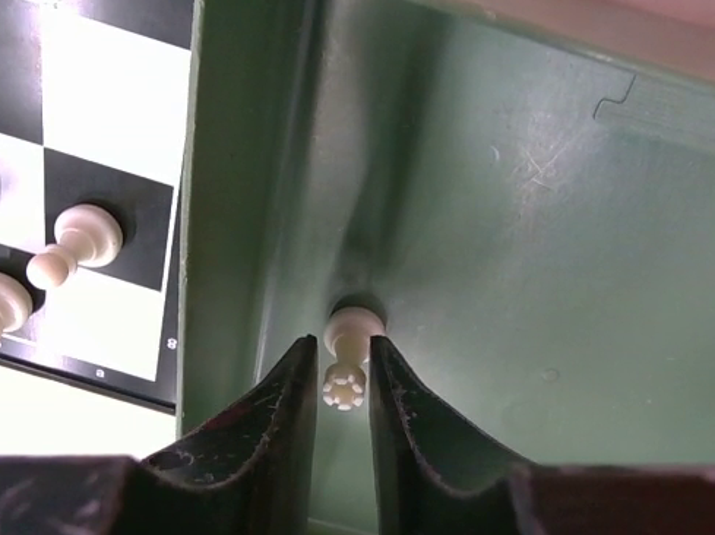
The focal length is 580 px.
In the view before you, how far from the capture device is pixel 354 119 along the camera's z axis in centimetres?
13.6

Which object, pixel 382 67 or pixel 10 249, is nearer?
pixel 382 67

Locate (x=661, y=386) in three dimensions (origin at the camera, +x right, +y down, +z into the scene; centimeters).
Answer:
(8.9, 3.5, 16.6)

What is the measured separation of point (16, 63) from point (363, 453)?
0.490 feet

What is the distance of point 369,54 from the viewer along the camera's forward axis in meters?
0.128

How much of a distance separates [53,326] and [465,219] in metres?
0.118

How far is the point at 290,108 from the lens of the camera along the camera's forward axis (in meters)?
0.134

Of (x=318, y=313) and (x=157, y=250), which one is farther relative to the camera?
(x=318, y=313)

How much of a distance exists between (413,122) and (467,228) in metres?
0.031

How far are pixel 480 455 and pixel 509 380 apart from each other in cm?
10.0

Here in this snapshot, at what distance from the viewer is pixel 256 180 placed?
5.16 inches

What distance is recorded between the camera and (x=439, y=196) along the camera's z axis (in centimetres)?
14.3

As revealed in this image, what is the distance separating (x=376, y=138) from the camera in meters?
0.137

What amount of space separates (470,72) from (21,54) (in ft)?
0.319

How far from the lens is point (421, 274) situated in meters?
0.155

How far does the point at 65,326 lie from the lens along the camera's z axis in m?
0.161

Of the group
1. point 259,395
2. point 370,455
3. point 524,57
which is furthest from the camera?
point 370,455

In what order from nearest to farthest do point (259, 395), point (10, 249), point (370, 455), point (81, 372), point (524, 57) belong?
1. point (259, 395)
2. point (524, 57)
3. point (10, 249)
4. point (81, 372)
5. point (370, 455)

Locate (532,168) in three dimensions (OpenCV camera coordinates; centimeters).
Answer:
(4.2, -2.4, 13.7)

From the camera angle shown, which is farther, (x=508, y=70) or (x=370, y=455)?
(x=370, y=455)

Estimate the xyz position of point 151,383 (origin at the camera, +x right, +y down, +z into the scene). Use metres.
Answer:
(-0.061, 0.034, 0.169)

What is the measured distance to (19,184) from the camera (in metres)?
0.139
